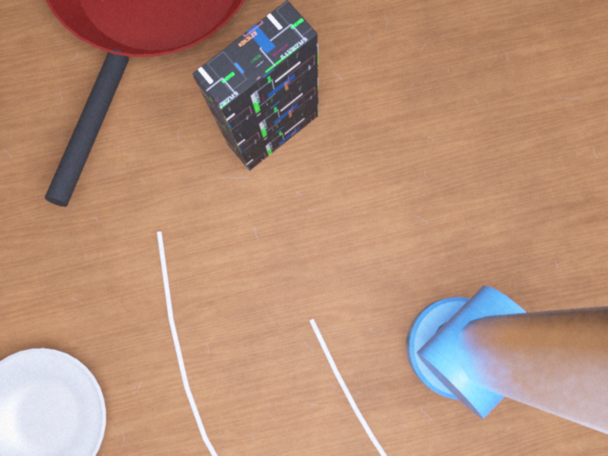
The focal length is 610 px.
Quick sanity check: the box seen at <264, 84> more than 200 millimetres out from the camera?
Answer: yes
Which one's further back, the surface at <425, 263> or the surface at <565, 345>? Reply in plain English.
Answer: The surface at <425, 263> is further.
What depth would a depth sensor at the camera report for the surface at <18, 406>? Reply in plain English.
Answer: Around 620 millimetres.
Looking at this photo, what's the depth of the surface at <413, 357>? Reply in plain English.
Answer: The camera is 590 millimetres from the surface at <413, 357>.
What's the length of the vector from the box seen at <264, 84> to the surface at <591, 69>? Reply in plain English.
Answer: About 391 millimetres apart.
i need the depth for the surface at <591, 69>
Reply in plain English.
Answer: Roughly 666 millimetres.
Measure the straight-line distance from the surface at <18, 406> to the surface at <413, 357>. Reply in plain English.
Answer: Close to 398 millimetres.
